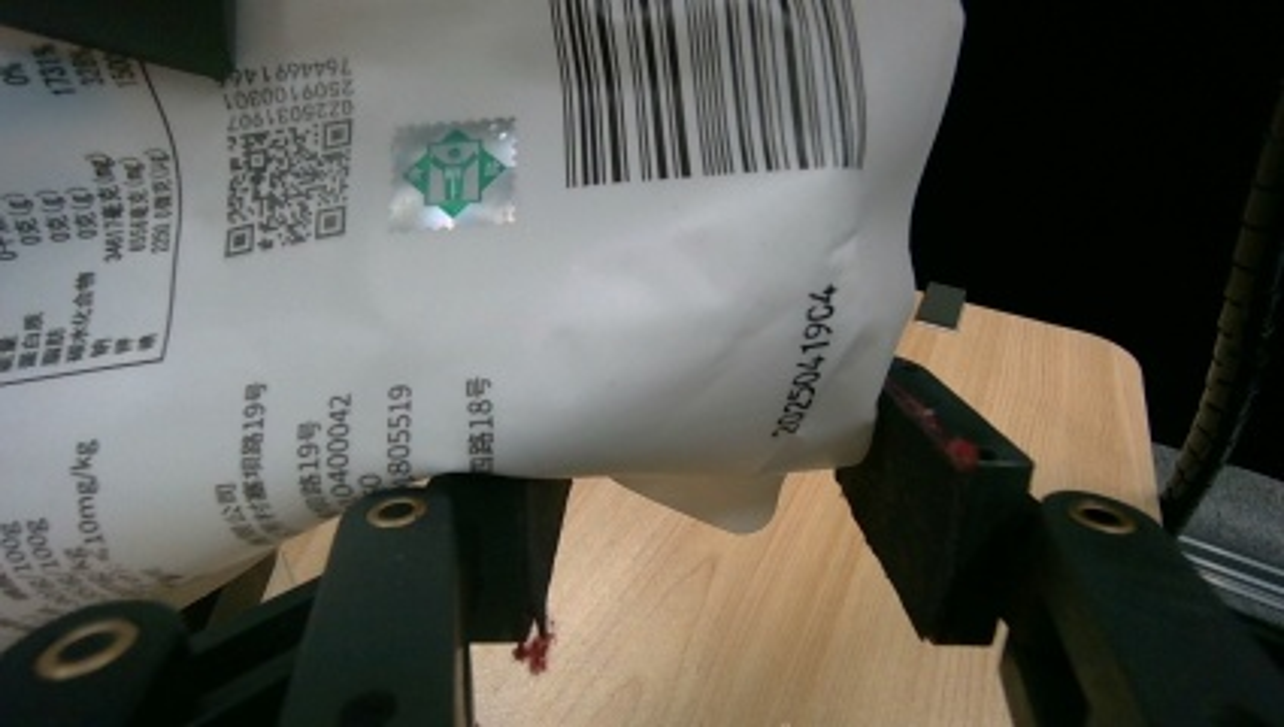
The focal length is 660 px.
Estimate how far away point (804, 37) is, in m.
0.06
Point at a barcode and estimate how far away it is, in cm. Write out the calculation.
Location: (710, 83)
Endpoints: (564, 94), (863, 71)
Apparent size = sqrt((863 - 564)^2 + (94 - 71)^2) = 300 px
Real size: about 2.8 cm
Depth = focal length * real size / apparent size = 660 * 2.8 / 300 = 6.2 cm
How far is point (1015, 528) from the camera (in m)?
0.07
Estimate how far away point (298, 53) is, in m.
0.06
